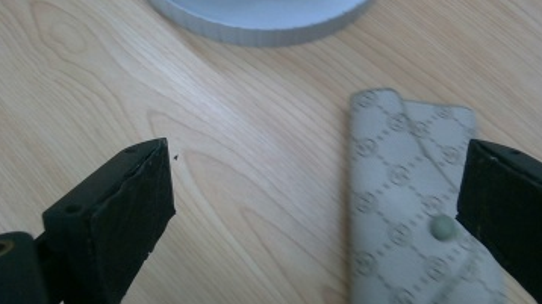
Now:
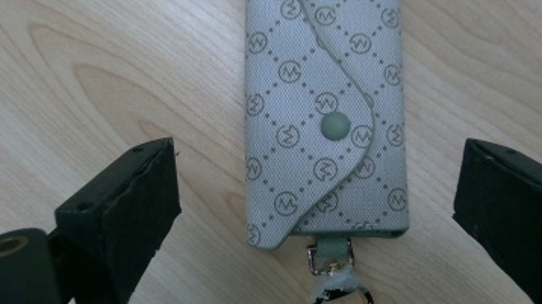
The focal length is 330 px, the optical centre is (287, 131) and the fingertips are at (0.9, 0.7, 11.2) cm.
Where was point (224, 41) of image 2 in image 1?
[321, 141]
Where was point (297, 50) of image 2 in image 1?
[404, 157]
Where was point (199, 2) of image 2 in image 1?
[301, 107]
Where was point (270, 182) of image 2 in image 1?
[385, 278]
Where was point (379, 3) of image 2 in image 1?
[462, 123]
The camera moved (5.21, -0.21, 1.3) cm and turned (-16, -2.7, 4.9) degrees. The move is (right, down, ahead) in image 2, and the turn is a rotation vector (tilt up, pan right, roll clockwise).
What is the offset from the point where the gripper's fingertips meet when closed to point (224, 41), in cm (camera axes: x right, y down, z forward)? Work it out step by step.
Same point in image 1: (321, 141)
Lens distortion: small
With the camera's turn undone = (321, 141) rotated by (16, 2.7, -4.9) degrees = (335, 43)
Shift in x = 335 − 224 = 111 px
Pixels from centre = 335 − 287 = 48 px
Depth = (focal length × move right − pixels from centre × move ahead) ÷ shift = (330 × 5.21 − 48 × 1.3) ÷ 111 = (1719.3 − 62.4) ÷ 111 = 1656.9 ÷ 111 = 14.9 cm
Right of the camera = (x − centre x) × depth ÷ focal length = (224 − 287) × 14.9 ÷ 330 = -2.8 cm
Down from the camera = (y − centre y) × depth ÷ focal length = (41 − 131) × 14.9 ÷ 330 = -4.1 cm
From the fingertips = (right, down, depth) − fingertips = (-2.8, -4.1, 14.9) − (0.9, 0.7, 11.2) = (-3.7, -4.8, 3.7) cm
Is that point where the fingertips would close? no
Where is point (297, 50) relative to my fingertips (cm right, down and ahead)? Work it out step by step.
Same point in image 1: (404, 157)
Lens distortion: small
With the camera's turn undone = (404, 157) rotated by (16, 2.7, -4.9) degrees = (422, 52)
Shift in x = 422 − 297 = 125 px
Pixels from centre = 422 − 287 = 135 px
Depth = (focal length × move right − pixels from centre × move ahead) ÷ shift = (330 × 5.21 − 135 × 1.3) ÷ 125 = (1719.3 − 175.5) ÷ 125 = 1543.8 ÷ 125 = 12.4 cm
Right of the camera = (x − centre x) × depth ÷ focal length = (297 − 287) × 12.4 ÷ 330 = 0.4 cm
Down from the camera = (y − centre y) × depth ÷ focal length = (50 − 131) × 12.4 ÷ 330 = -3.0 cm
From the fingertips = (right, down, depth) − fingertips = (0.4, -3.0, 12.4) − (0.9, 0.7, 11.2) = (-0.5, -3.7, 1.2) cm
Is that point where the fingertips would close? no
